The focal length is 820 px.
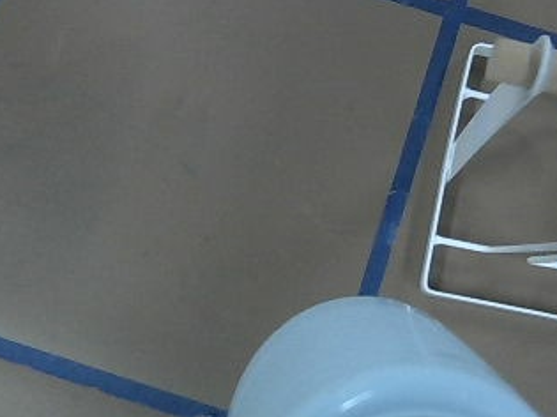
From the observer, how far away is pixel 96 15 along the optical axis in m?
0.443

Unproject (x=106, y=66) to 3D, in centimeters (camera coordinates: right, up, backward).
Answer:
(-8.9, 7.4, -43.8)

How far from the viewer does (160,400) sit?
410mm

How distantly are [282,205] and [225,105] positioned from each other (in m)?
0.061

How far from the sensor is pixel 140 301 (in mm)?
418

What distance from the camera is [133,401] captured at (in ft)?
1.345

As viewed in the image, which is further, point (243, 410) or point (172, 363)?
point (172, 363)

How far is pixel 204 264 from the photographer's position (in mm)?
419

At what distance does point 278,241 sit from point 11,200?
13.8cm

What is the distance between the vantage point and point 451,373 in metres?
0.130

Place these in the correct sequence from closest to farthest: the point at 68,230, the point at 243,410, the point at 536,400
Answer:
1. the point at 243,410
2. the point at 536,400
3. the point at 68,230

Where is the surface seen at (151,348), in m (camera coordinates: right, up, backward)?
(-0.063, -0.070, -0.414)

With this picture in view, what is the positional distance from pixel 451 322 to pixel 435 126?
10.2cm

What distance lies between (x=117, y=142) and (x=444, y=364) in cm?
32.3

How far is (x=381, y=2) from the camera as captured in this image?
1.432 ft

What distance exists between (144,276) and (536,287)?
0.650 ft

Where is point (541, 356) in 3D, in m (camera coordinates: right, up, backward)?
(0.132, -0.074, -0.403)

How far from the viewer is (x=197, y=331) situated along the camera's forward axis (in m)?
0.414

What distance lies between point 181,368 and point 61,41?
0.597ft

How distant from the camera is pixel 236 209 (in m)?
0.423

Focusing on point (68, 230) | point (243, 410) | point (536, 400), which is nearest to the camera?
point (243, 410)

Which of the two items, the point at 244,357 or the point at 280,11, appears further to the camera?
the point at 280,11
